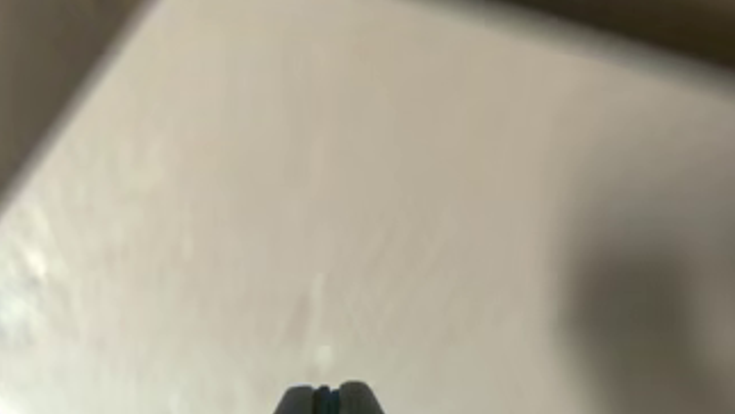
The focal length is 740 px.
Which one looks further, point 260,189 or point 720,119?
point 260,189

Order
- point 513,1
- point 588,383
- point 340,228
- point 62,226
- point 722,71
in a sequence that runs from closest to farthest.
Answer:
point 588,383 → point 340,228 → point 62,226 → point 722,71 → point 513,1

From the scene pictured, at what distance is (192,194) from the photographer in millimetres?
182

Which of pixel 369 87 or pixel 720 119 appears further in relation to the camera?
pixel 369 87

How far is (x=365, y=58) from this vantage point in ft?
0.587

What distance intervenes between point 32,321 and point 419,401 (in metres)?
0.100

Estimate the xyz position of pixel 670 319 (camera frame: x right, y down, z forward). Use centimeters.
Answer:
(5.8, 2.2, 14.7)

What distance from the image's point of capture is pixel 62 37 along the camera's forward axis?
0.357 metres

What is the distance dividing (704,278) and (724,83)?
116 millimetres

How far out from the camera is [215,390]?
0.549 feet

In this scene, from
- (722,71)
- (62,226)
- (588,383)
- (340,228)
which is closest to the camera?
(588,383)

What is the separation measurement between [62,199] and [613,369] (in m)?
0.140

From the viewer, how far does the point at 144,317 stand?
0.177 meters

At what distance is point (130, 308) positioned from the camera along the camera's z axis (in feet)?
0.585

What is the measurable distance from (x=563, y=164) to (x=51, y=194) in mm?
131

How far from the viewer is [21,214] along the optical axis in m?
0.194

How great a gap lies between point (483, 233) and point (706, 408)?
2.09 inches

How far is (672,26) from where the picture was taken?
9.71 inches

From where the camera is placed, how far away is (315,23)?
18.5 cm

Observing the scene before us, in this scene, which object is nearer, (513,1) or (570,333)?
(570,333)

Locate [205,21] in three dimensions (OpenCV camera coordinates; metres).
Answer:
(-0.043, -0.050, 0.194)

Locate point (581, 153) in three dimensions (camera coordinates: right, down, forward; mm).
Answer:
(45, -12, 159)

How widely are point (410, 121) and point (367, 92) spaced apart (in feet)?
0.044
